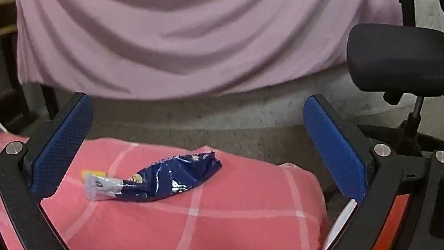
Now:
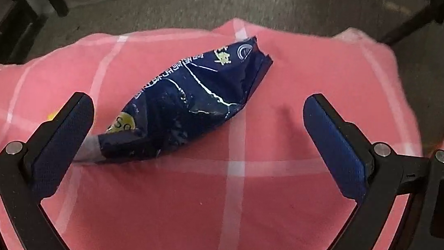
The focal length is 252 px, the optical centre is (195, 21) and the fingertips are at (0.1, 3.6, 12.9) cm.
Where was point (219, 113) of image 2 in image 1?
[188, 184]
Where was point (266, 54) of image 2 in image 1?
[218, 160]
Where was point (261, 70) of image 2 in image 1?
[214, 168]
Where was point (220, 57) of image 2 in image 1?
[193, 157]
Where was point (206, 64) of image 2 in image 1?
[186, 158]
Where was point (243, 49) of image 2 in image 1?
[206, 155]
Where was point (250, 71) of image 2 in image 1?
[210, 167]
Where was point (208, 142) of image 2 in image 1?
[176, 198]
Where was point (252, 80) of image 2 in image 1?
[208, 172]
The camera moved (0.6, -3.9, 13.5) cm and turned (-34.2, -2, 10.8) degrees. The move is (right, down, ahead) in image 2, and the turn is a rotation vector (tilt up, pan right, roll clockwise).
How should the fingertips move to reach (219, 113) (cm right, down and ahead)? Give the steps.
Same point in image 1: (188, 184)
Lens distortion: too large to triangulate
Depth: about 13.5 cm
Right of the camera: about 1.3 cm
Down from the camera: about 5.2 cm
Offset = (right, down, depth) - fingertips = (1.3, 5.2, 13.5) - (0.1, 3.6, 12.9) = (1.2, 1.6, 0.6) cm
Between the fingers? maybe
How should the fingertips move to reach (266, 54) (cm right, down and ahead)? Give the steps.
Same point in image 1: (218, 160)
Lens distortion: too large to triangulate
Depth: about 15.9 cm
Right of the camera = (x - centre x) * depth / focal length = (266 - 195) * 15.9 / 252 = 4.5 cm
Down from the camera = (y - centre y) * depth / focal length = (54 - 21) * 15.9 / 252 = 2.1 cm
Offset = (right, down, depth) - fingertips = (4.5, 2.1, 15.9) - (0.1, 3.6, 12.9) = (4.4, -1.5, 3.0) cm
Between the fingers? no
